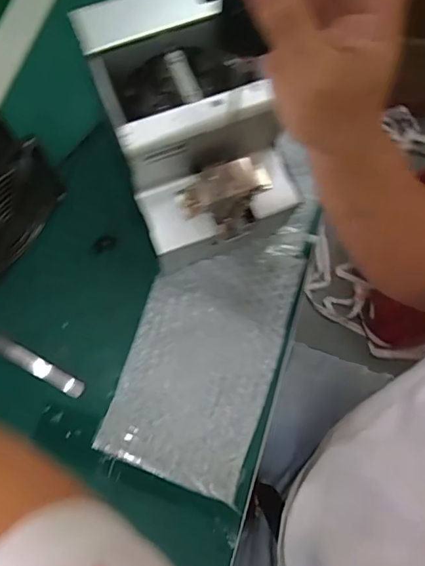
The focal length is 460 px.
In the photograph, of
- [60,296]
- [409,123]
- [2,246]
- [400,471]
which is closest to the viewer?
[400,471]

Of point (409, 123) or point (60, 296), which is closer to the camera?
point (60, 296)

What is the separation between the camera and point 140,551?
0.191m

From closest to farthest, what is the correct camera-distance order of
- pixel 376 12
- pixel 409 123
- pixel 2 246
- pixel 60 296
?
pixel 376 12 → pixel 2 246 → pixel 60 296 → pixel 409 123

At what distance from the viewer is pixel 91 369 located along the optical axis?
40.6cm

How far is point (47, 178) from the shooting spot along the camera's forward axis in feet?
1.220

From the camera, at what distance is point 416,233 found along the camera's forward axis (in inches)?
12.98

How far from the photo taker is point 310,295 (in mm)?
1191

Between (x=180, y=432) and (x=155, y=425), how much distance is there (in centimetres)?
2.1

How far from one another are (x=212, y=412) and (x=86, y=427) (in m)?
0.107

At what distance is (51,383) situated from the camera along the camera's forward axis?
1.313 ft

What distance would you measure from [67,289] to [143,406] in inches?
4.98

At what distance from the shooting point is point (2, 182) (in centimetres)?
32.9

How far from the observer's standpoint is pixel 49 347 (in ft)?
1.313

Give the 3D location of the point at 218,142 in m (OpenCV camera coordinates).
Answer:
(0.003, -0.105, 0.331)

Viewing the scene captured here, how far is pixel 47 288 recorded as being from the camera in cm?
41.3

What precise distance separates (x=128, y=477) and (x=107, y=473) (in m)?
0.018

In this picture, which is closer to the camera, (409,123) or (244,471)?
(244,471)

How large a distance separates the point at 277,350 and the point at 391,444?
13.3cm

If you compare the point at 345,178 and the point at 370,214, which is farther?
the point at 370,214

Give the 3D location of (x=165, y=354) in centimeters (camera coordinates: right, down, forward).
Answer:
(-4.4, 6.0, 40.9)

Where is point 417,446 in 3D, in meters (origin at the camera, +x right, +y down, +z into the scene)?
(0.111, 0.088, 0.272)

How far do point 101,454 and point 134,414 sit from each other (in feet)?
0.135
